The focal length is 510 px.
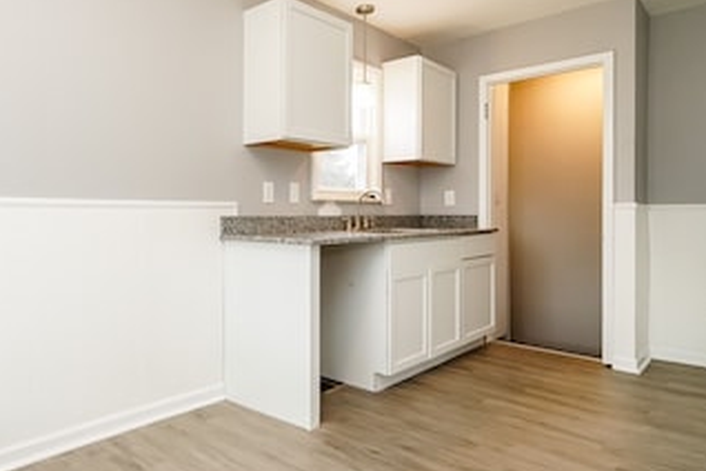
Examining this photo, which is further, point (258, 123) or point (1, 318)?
point (258, 123)

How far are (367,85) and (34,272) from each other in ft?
8.85

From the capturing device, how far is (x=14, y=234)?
181cm

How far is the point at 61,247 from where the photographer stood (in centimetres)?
197

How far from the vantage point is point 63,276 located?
6.48 ft

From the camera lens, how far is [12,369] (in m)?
1.83

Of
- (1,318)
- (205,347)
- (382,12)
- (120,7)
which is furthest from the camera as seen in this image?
(382,12)

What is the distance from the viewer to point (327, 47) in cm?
292

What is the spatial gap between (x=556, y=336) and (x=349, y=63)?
3183 mm

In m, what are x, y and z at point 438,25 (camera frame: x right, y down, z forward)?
(0.58, -1.60, 3.93)

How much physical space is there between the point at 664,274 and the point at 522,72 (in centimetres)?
173

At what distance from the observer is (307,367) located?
93.9 inches

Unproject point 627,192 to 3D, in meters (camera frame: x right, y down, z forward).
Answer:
(1.68, -0.30, 3.64)

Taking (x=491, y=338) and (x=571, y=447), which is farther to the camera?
(x=491, y=338)

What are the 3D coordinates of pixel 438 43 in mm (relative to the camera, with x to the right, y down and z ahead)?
(642, -1618, 4336)

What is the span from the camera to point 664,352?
403 centimetres

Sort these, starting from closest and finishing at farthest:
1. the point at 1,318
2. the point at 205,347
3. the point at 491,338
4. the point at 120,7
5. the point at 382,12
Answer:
the point at 1,318 < the point at 120,7 < the point at 205,347 < the point at 382,12 < the point at 491,338

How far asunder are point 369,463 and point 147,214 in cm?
147

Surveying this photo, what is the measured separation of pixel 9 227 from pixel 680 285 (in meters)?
4.19

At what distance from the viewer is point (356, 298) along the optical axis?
2984mm

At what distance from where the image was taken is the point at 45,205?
1903mm

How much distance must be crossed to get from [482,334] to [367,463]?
1.99 metres
